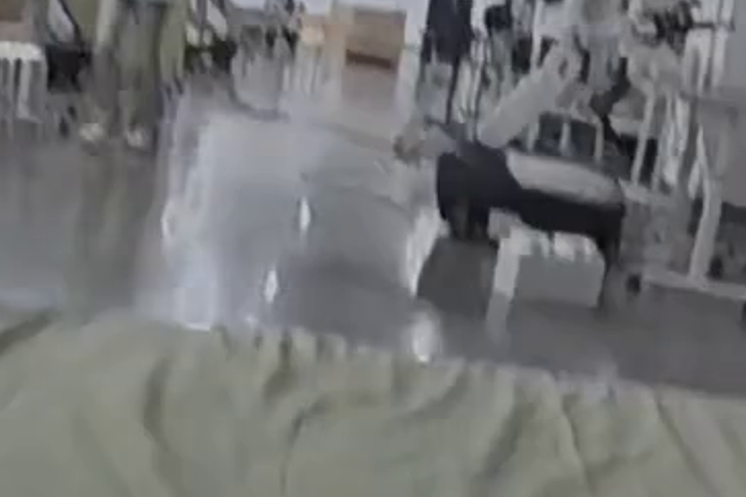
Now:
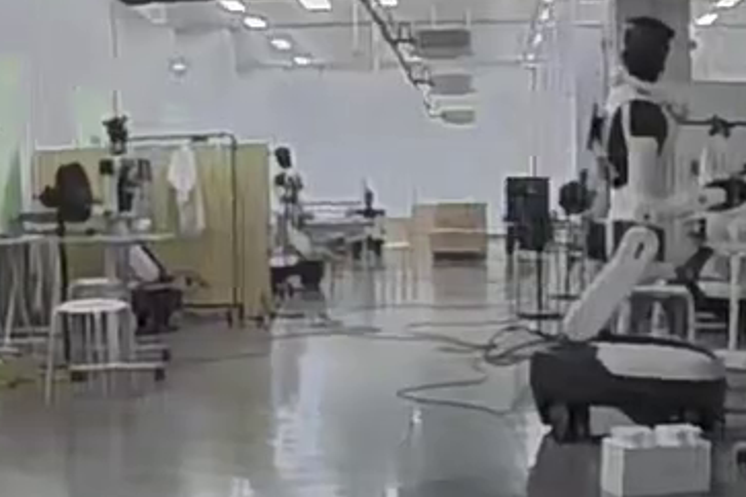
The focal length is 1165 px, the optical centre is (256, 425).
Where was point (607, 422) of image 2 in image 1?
[505, 226]
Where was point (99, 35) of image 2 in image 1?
out of view
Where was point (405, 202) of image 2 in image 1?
out of view
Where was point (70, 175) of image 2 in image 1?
out of view
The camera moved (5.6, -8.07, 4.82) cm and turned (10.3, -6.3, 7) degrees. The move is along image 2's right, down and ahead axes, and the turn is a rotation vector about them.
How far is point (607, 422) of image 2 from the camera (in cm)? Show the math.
Match in image 1: (505, 226)
Lens distortion: too large to triangulate
Estimated depth: about 398.2 cm
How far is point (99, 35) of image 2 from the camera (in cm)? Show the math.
Match in image 1: out of view, so can't triangulate
Estimated depth: about 747.6 cm
